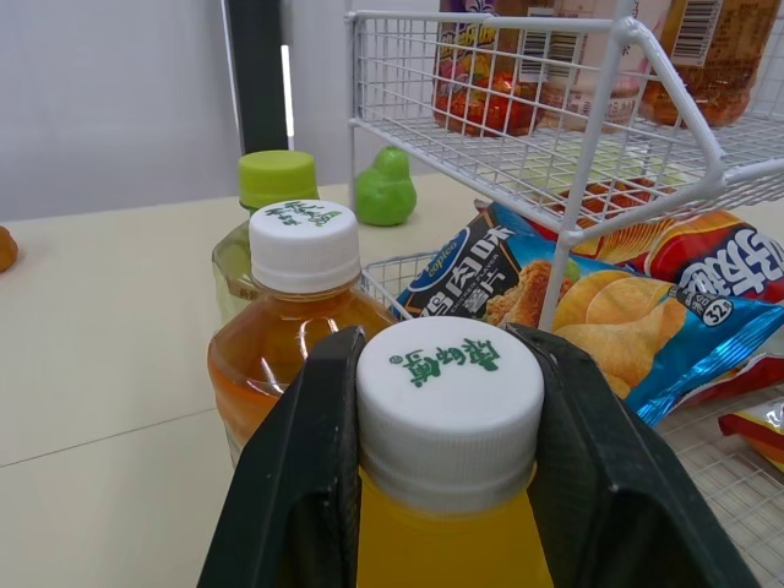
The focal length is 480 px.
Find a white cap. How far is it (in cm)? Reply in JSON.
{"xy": [450, 388], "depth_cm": 7.4}
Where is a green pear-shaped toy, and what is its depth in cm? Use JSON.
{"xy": [385, 190], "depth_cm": 51.4}
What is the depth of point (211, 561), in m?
0.05
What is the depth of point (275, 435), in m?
0.07
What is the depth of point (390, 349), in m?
0.08
